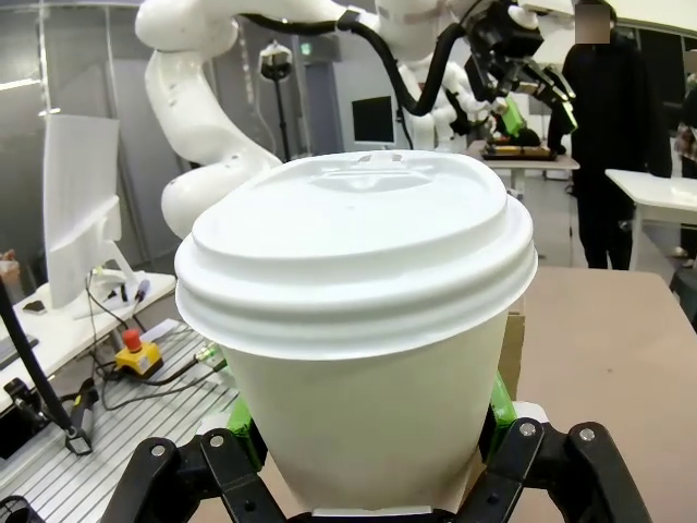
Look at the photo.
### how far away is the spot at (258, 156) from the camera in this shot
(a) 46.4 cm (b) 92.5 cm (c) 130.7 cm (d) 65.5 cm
(d)

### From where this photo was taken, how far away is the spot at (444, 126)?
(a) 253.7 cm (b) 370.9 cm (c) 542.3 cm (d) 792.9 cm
(a)

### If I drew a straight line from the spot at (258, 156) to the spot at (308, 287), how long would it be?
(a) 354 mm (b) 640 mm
(b)

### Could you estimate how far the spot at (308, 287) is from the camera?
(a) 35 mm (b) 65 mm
(b)

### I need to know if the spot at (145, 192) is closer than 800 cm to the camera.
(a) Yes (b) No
(a)

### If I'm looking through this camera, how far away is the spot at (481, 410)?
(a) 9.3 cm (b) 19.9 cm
(a)

